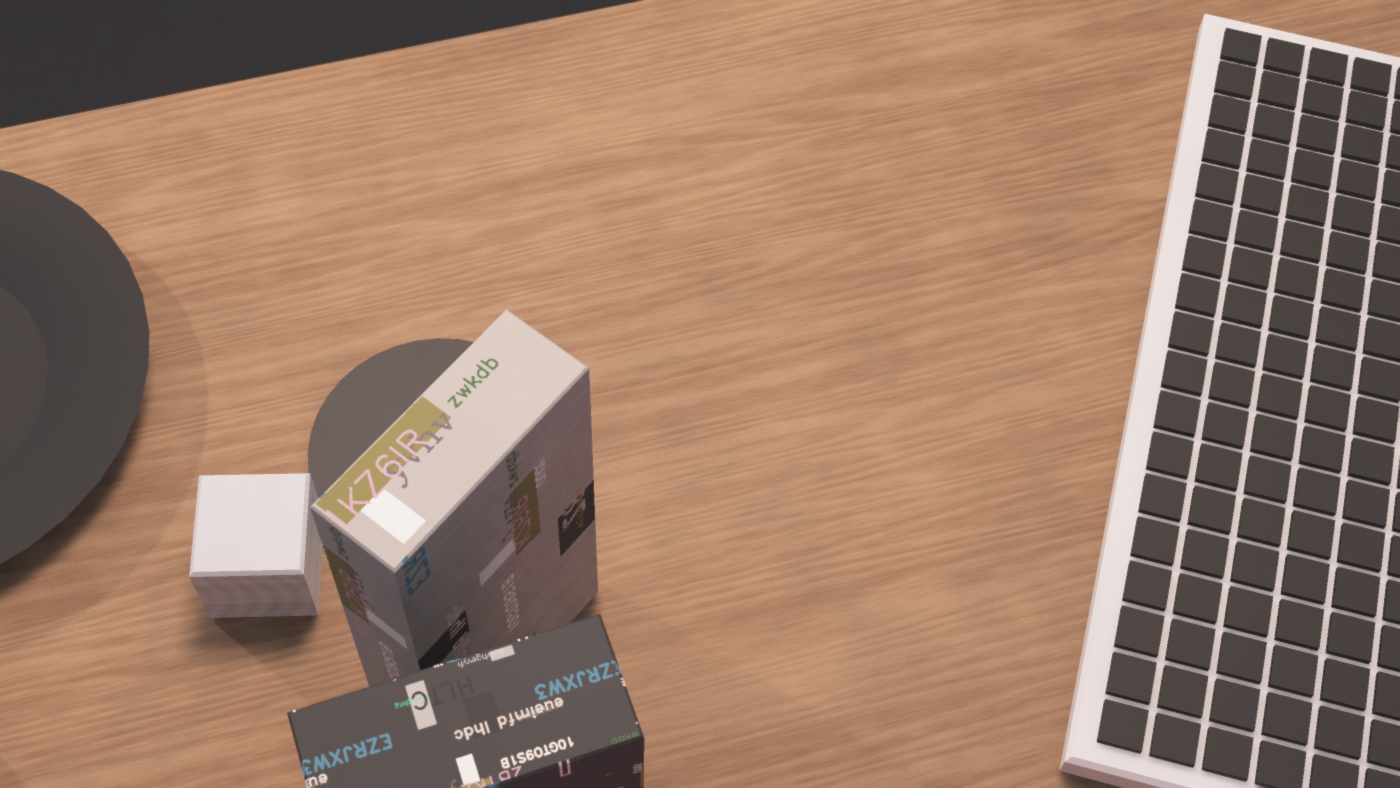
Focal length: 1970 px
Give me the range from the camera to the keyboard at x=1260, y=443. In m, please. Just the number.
0.764
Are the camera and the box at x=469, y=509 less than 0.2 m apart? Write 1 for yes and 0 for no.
0
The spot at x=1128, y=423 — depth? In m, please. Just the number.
0.773
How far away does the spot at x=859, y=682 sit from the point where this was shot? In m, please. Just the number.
0.730
